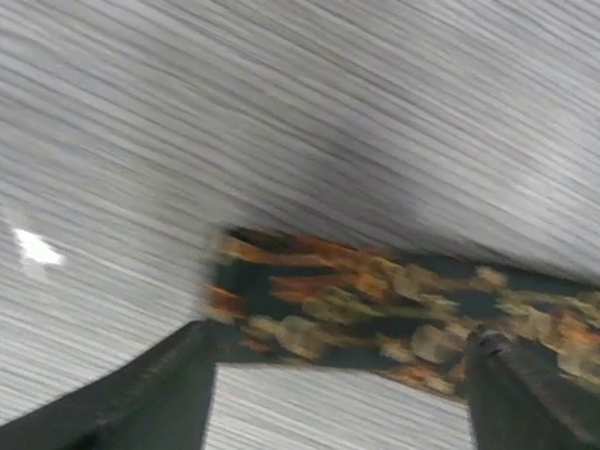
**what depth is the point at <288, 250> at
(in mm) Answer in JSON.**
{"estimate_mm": 175}

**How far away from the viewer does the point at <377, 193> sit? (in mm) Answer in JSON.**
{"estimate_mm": 170}

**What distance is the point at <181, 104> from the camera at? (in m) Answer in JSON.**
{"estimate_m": 0.164}

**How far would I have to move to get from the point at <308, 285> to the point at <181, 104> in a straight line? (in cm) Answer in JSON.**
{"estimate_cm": 5.7}

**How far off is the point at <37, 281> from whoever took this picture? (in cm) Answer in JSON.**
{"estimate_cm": 18.3}

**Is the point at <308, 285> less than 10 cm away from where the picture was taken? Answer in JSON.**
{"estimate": false}

